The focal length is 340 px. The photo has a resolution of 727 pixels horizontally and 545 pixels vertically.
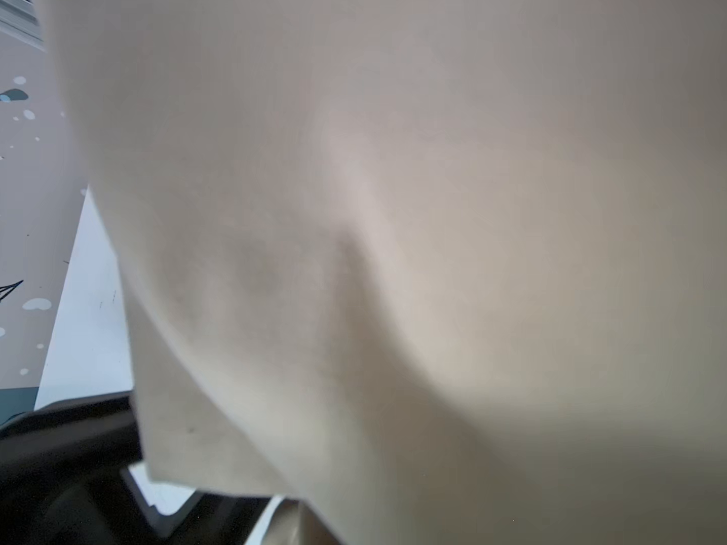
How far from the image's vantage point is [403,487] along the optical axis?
79mm

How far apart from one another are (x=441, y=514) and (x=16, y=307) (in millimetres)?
670

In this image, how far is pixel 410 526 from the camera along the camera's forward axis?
6.5 centimetres

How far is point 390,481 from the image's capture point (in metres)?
0.08

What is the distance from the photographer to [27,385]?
21.42 inches

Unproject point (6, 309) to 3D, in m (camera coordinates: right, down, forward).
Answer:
(-0.488, 0.047, 0.520)

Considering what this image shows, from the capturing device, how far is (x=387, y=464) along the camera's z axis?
0.276ft

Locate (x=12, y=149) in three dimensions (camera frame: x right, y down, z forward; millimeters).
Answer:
(-467, -156, 500)

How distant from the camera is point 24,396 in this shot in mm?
543

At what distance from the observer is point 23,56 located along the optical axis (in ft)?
1.61

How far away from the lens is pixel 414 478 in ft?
0.27

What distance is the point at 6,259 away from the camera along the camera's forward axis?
1.683ft

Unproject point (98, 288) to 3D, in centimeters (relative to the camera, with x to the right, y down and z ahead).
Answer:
(-26.0, 1.4, 36.5)
